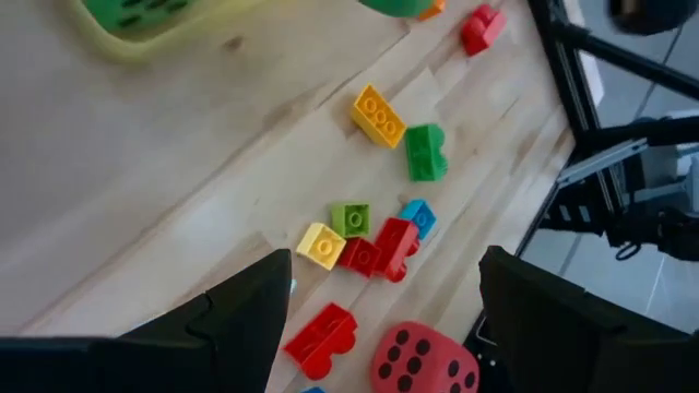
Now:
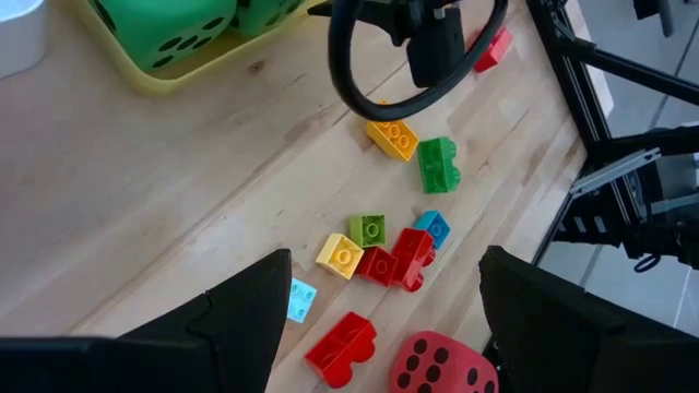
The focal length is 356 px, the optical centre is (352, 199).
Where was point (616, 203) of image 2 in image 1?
[601, 192]
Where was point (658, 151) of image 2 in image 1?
[645, 141]
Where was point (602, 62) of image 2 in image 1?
[594, 49]
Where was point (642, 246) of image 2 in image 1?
[625, 236]
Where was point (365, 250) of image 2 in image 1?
[347, 240]
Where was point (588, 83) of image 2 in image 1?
[579, 70]
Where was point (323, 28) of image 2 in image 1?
[304, 4]
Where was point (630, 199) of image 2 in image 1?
[614, 188]
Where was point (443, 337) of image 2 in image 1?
[425, 328]
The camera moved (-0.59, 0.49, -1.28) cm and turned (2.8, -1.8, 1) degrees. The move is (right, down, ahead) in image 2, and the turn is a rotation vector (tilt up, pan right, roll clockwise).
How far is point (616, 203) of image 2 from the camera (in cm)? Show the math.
Same point in image 1: (601, 192)
Lens distortion: small
Without the rotation = (601, 192) rotated by (-2.8, 1.8, -1) degrees = (618, 205)
Disparity in x = 618 − 616 = 2 px, too small to triangulate
Depth ≈ 70.3 cm
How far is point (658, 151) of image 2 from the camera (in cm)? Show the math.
Same point in image 1: (645, 141)
Lens distortion: small
Without the rotation = (645, 141) rotated by (-2.8, 1.8, -1) degrees = (661, 152)
Disparity in x = 661 − 658 = 3 px, too small to triangulate
Depth ≈ 59.1 cm
